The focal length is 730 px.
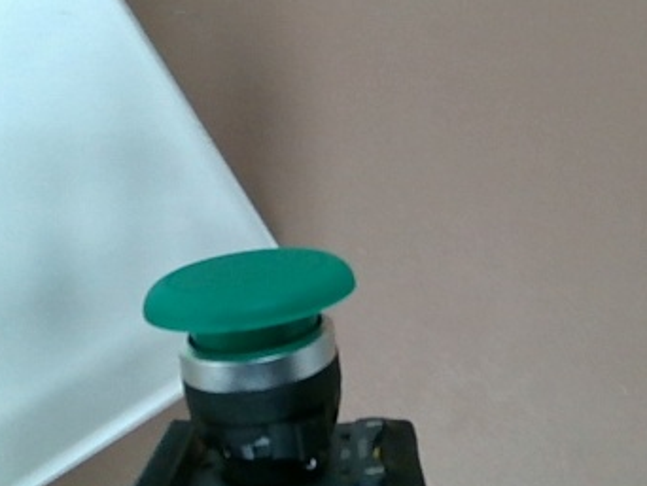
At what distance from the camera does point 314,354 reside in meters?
0.132

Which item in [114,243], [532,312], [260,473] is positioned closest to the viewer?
[260,473]

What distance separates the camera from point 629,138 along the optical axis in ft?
1.359

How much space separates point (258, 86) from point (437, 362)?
0.187 metres

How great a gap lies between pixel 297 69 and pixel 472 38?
0.103m

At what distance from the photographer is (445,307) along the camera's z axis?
0.413 m

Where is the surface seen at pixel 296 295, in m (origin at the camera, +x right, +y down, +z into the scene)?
(-0.005, 0.009, 0.134)

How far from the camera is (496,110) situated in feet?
1.365

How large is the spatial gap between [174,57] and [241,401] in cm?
32.9

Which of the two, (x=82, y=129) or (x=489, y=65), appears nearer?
(x=82, y=129)

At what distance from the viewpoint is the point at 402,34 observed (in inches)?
16.47

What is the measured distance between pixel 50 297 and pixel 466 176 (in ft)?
0.751

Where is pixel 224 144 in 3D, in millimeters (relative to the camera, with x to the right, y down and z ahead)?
(-57, -57, 418)

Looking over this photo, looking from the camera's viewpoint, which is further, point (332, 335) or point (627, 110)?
point (627, 110)

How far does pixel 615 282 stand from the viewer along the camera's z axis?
1.350ft

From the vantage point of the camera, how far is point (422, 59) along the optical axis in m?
0.418

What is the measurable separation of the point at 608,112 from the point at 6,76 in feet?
1.064

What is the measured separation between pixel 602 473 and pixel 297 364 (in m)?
0.338

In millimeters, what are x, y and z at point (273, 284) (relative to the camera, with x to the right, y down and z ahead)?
(-9, 8, 139)

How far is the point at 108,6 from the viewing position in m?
0.350

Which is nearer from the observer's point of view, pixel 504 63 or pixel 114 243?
pixel 114 243

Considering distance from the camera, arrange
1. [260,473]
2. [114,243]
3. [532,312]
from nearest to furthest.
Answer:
[260,473], [114,243], [532,312]

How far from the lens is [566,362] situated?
0.411 meters
